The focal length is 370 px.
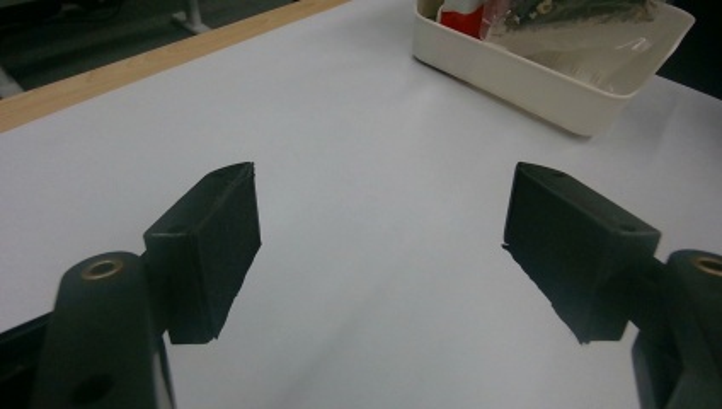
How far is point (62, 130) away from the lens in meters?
0.280

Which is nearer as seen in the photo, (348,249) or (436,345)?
(436,345)

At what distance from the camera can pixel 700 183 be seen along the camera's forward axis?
330 millimetres

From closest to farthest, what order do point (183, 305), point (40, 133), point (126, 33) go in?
point (183, 305)
point (40, 133)
point (126, 33)

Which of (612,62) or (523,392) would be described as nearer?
(523,392)

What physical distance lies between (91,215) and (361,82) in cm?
25.7

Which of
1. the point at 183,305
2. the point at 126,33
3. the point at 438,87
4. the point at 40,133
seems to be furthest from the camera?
the point at 126,33

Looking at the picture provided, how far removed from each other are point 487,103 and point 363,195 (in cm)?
18.9

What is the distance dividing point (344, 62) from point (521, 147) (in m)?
0.201

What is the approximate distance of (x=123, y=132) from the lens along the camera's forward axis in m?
0.287

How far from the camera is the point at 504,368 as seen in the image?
201 millimetres

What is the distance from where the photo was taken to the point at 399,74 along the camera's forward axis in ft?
1.277

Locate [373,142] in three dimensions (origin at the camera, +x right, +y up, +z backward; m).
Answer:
(0.012, 0.052, -0.314)

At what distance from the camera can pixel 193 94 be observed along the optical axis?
12.93 inches

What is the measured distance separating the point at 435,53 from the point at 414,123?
10.1cm

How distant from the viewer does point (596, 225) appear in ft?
0.244

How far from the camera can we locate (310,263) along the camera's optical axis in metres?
0.230

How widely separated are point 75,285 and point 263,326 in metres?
0.145

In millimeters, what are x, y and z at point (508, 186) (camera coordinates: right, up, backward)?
(120, 14, -298)

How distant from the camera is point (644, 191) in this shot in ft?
1.029

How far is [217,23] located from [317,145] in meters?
1.800

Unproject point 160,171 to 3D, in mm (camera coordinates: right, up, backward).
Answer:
(-144, 24, -266)

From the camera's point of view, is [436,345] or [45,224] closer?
[436,345]
